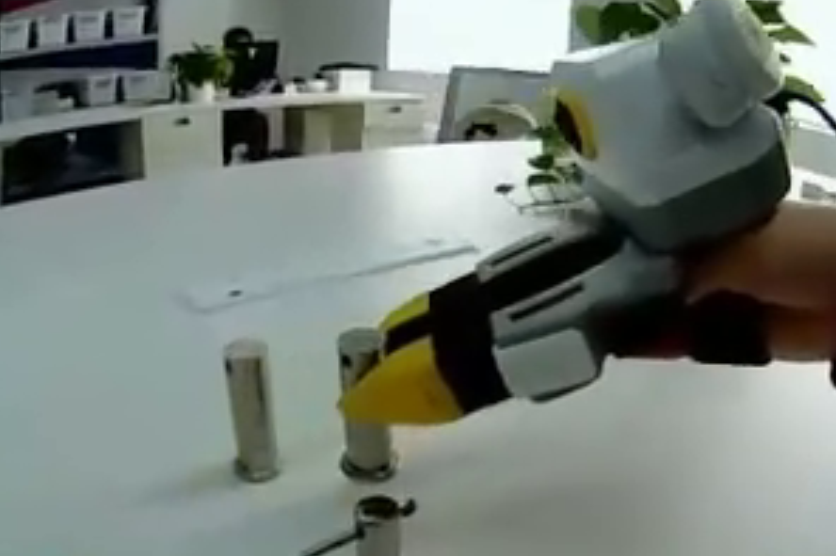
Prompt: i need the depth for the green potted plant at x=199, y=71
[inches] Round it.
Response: roughly 118 in

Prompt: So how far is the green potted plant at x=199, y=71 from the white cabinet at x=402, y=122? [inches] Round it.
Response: roughly 48 in

